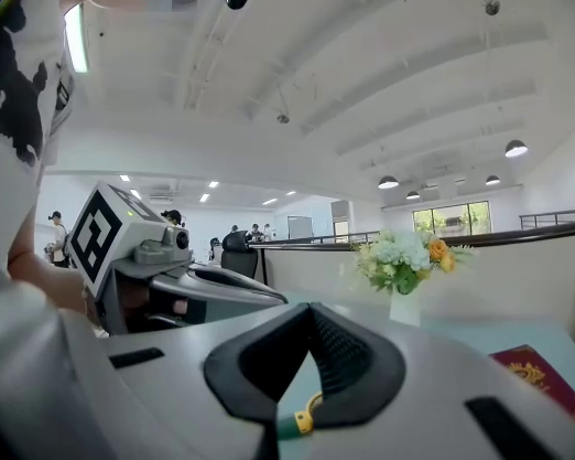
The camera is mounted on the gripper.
Depth of the spot at pixel (407, 256) from the viewer?
(1) 44 centimetres
(2) 78 centimetres
(3) 136 centimetres
(4) 25 centimetres
-> (4) 25 centimetres
Work out how far the spot at pixel (317, 270) is from the spot at pixel (326, 121).
(1) 727 centimetres
(2) 358 centimetres
-> (2) 358 centimetres
Is the spot at pixel (237, 211) less than 240 centimetres from the camera?
(1) No
(2) Yes
-> (1) No
At what distance from the camera does the spot at pixel (301, 375) appear?
(1) 23 centimetres
(2) 32 centimetres
(3) 16 centimetres
(4) 45 centimetres
-> (2) 32 centimetres
Quick one: the spot at pixel (317, 270) or the spot at pixel (425, 118), which is farther out from the camera?
(1) the spot at pixel (317, 270)
(2) the spot at pixel (425, 118)
-> (2) the spot at pixel (425, 118)
